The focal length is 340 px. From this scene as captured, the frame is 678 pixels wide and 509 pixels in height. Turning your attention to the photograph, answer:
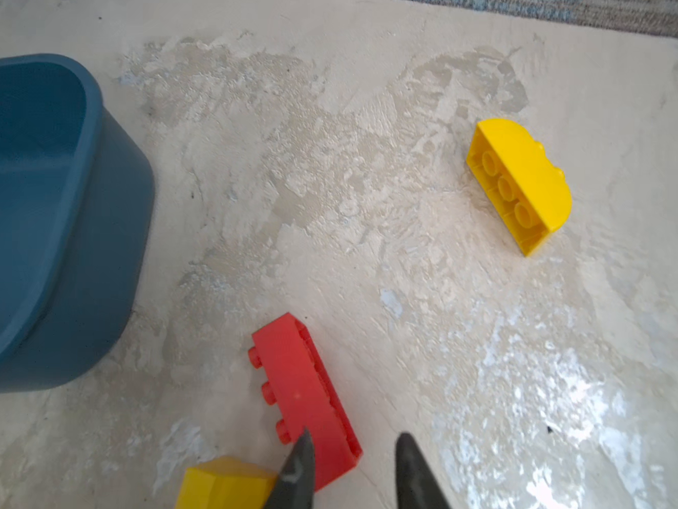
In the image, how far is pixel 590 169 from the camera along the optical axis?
18.7 cm

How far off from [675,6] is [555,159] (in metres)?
0.18

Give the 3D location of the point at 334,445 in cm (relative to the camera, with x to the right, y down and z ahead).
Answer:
(-0.2, 7.0, 13.6)

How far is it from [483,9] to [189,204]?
0.30 metres

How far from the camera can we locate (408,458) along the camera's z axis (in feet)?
0.26

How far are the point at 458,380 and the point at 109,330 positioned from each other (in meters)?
0.18

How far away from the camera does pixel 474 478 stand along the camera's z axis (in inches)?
5.83

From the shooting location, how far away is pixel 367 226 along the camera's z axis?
197 millimetres

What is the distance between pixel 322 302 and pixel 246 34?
8.29 inches

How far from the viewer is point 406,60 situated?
235 mm

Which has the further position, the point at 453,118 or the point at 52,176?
the point at 52,176

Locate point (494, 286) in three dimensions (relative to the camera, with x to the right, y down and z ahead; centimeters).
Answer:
(8.0, 1.5, 17.4)

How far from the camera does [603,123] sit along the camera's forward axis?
0.20m

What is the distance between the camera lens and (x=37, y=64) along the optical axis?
0.608 feet

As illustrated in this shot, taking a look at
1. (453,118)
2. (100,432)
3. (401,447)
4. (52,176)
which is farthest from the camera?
(52,176)

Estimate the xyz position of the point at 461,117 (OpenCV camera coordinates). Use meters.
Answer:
(0.077, -0.081, 0.212)

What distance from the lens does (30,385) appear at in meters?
0.16

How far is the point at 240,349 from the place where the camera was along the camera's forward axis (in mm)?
185

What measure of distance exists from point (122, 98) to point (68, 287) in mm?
173

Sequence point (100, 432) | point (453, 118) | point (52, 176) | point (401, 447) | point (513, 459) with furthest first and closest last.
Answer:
point (52, 176) → point (453, 118) → point (100, 432) → point (513, 459) → point (401, 447)

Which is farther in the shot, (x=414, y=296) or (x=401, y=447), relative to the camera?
(x=414, y=296)

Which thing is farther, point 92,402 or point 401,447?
point 92,402

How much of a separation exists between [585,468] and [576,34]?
24.1 centimetres
